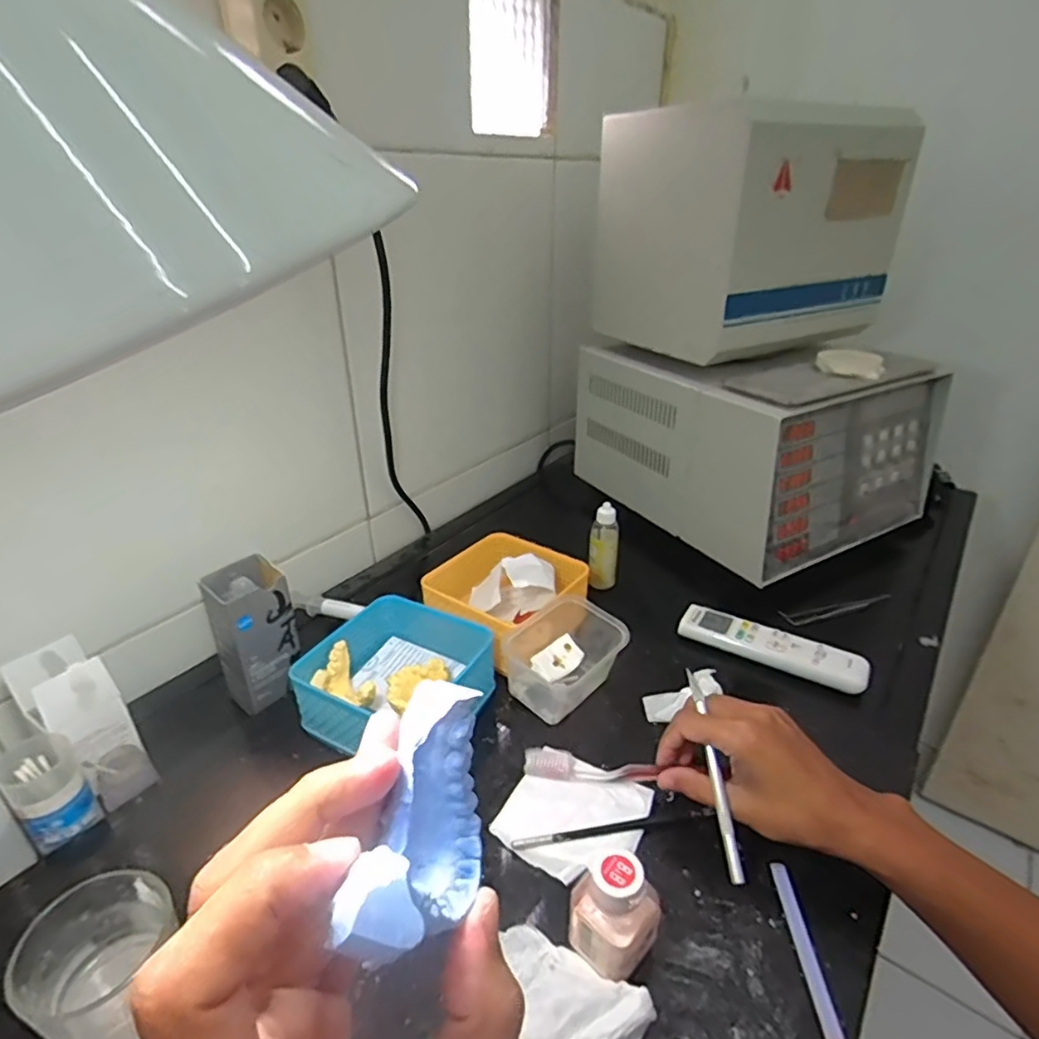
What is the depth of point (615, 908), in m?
0.336
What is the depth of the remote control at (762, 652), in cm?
63.3
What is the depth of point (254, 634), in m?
0.523
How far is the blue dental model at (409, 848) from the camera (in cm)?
16.0
